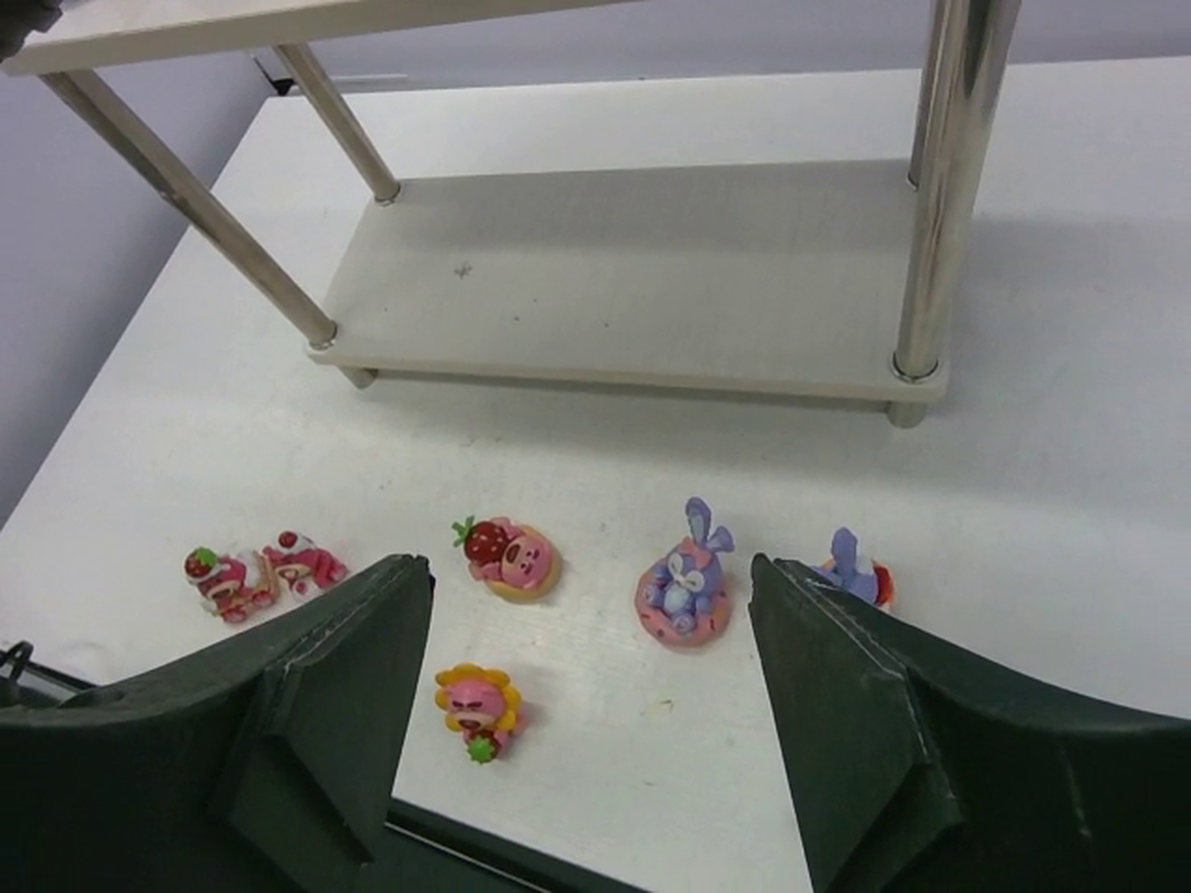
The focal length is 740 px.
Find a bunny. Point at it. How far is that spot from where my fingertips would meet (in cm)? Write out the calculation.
Where the fingertips would meet: pixel (577, 536), depth ~ 14.9 cm
Bunny: pixel (689, 577), depth ~ 45.9 cm
Forward = object depth - fingertip depth = 45.9 - 14.9 = 31.0 cm
Right of the fingertips ~ 6.4 cm
Down from the fingertips ~ 6.5 cm
Distance = sqrt(forward**2 + right**2 + down**2) = sqrt(31.0**2 + 6.4**2 + 6.5**2) = 32.3 cm
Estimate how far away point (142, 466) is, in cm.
69.8
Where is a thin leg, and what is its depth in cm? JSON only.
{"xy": [300, 60], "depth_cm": 54.1}
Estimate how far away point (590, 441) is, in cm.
57.4
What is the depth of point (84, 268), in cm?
78.7
